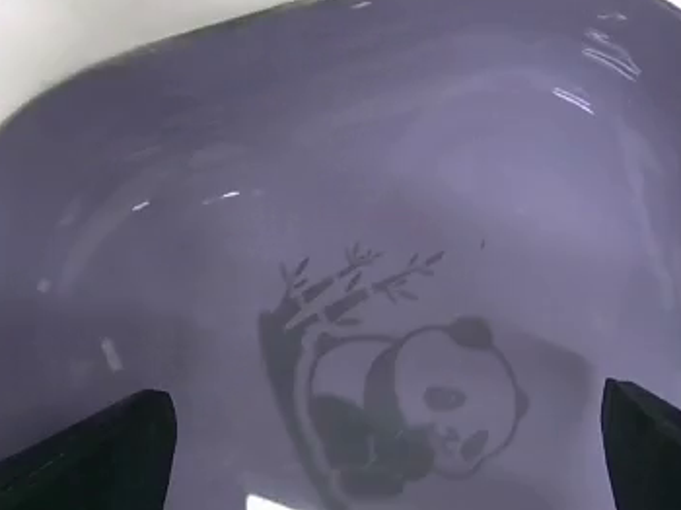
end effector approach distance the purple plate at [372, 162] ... 1.7 in
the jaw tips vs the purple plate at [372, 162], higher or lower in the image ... lower
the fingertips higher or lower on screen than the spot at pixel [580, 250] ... lower
